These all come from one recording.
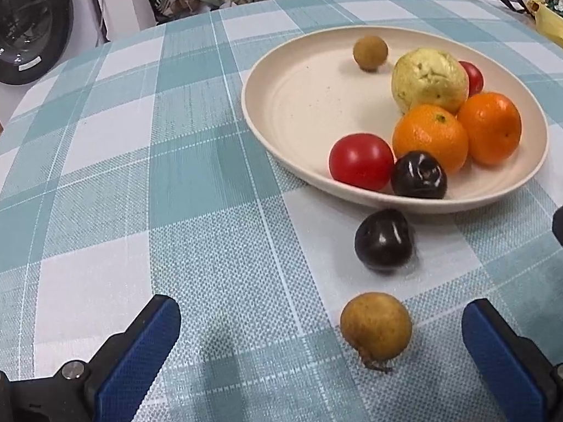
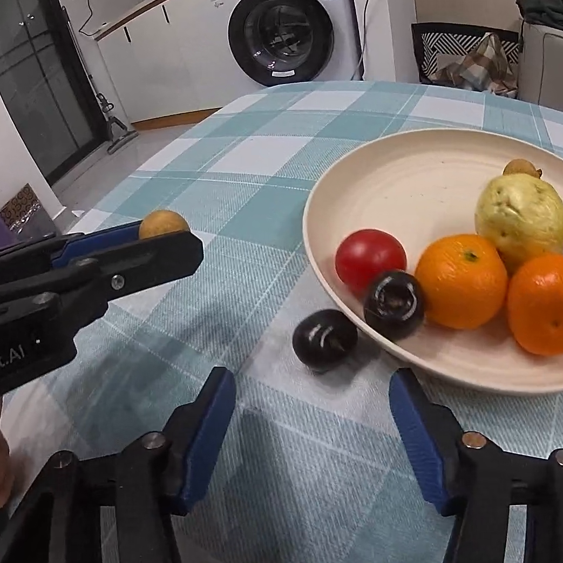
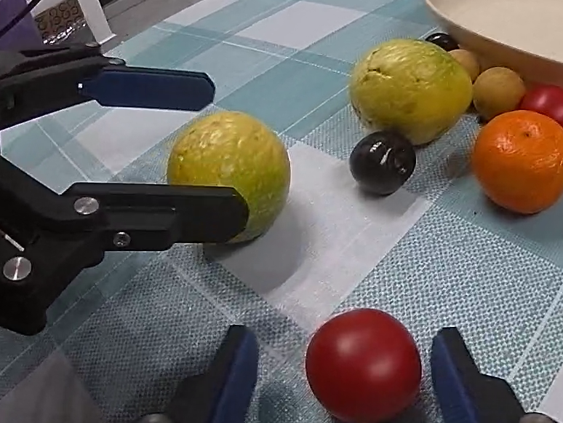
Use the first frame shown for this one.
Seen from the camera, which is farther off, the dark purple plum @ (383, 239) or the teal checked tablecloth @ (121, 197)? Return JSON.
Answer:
{"estimate": "teal checked tablecloth"}
